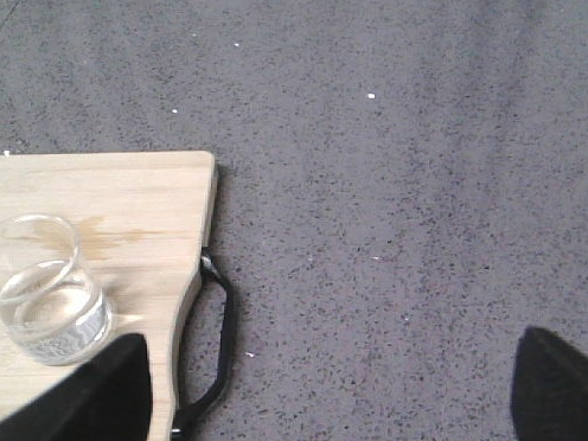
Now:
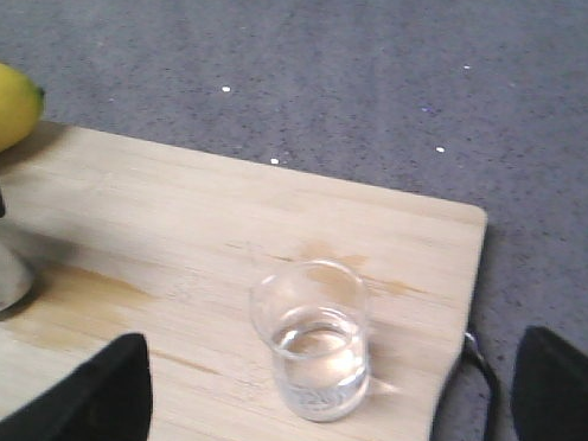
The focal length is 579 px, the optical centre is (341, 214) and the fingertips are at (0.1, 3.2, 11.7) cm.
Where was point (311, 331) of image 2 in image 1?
[46, 289]
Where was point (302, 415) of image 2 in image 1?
[50, 363]
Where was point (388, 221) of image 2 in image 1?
[122, 180]
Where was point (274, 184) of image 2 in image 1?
[2, 172]
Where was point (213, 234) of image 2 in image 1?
out of view
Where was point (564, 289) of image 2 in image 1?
[288, 203]
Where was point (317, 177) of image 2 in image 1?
[46, 156]
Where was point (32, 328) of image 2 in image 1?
out of view
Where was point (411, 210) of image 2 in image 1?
[144, 166]
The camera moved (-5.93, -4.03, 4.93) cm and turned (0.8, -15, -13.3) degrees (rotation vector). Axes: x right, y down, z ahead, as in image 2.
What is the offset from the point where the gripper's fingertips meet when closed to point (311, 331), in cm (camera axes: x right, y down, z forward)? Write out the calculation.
In image 1: (46, 289)
Lens distortion: small
With the camera's turn undone = (46, 289) rotated by (-0.8, 15, 13.3) degrees = (208, 243)
Shift in x = 208 − 311 = -103 px
Pixels from centre = 208 − 341 = -133 px
Depth = (focal length × move right − pixels from centre × move ahead) ÷ shift = (579 × (-5.93) − (-133) × 4.93) ÷ (-103) = (-3433.47 − (-655.69)) ÷ (-103) = -2777.78 ÷ (-103) = 27.0 cm
Right of the camera = (x − centre x) × depth ÷ focal length = (311 − 341) × 27.0 ÷ 579 = -1.4 cm
Down from the camera = (y − centre y) × depth ÷ focal length = (331 − 214) × 27.0 ÷ 579 = 5.5 cm
Offset = (right, down, depth) − fingertips = (-1.4, 5.5, 27.0) − (0.1, 3.2, 11.7) = (-1.5, 2.3, 15.3) cm
Is that point where the fingertips would close? no
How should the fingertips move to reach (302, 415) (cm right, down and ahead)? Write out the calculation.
In image 1: (50, 363)
Lens distortion: small
With the camera's turn undone = (50, 363) rotated by (-0.8, 15, 13.3) degrees = (196, 309)
Shift in x = 196 − 302 = -106 px
Pixels from centre = 196 − 341 = -145 px
Depth = (focal length × move right − pixels from centre × move ahead) ÷ shift = (579 × (-5.93) − (-145) × 4.93) ÷ (-106) = (-3433.47 − (-714.85)) ÷ (-106) = -2718.62 ÷ (-106) = 25.6 cm
Right of the camera = (x − centre x) × depth ÷ focal length = (302 − 341) × 25.6 ÷ 579 = -1.7 cm
Down from the camera = (y − centre y) × depth ÷ focal length = (415 − 214) × 25.6 ÷ 579 = 8.9 cm
Offset = (right, down, depth) − fingertips = (-1.7, 8.9, 25.6) − (0.1, 3.2, 11.7) = (-1.8, 5.7, 13.9) cm
Is that point where the fingertips would close? no
